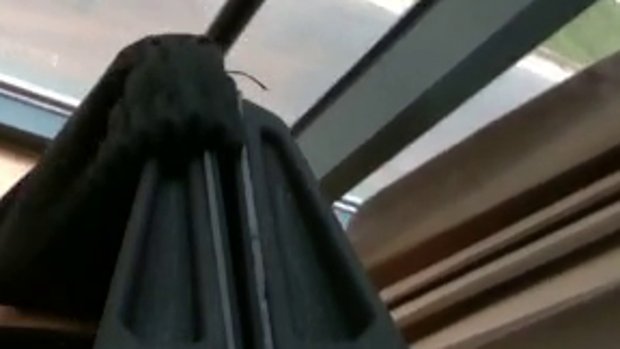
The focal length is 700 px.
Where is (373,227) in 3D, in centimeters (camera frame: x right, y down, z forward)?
(11.3, 9.7, 136.5)

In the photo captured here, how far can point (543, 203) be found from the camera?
1.174 metres

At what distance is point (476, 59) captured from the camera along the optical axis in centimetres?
103.2

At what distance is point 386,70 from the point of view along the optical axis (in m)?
1.186

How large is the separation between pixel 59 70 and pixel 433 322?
34.22 inches

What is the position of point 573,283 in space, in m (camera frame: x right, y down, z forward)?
(0.394, 0.165, 1.169)

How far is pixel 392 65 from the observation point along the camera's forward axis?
46.14 inches

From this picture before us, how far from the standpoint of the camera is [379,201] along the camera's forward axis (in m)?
1.368

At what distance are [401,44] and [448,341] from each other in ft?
1.752

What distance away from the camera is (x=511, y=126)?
1164 millimetres

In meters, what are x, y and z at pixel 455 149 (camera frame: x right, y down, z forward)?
(0.238, -0.044, 1.251)

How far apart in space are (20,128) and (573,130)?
3.058 feet

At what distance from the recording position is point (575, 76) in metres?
1.086

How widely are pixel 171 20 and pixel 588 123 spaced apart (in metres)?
0.697

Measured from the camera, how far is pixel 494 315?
1.260 metres

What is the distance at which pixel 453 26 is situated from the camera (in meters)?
1.073
